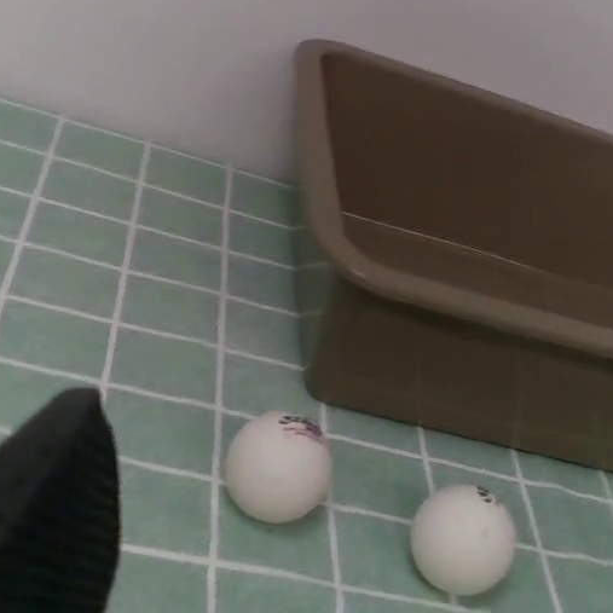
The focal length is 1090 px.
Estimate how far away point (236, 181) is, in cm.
61.6
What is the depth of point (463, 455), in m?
0.492
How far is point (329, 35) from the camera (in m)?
0.602
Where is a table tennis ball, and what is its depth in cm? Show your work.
Pixel: (277, 469)
Edge pixels: (277, 412), (277, 522)
Size in the image = 522 - 412 = 110 px
Actual size ≈ 3.9 cm
Depth = focal length * actual size / size in the image = 1090 * 3.9 / 110 = 38.6 cm
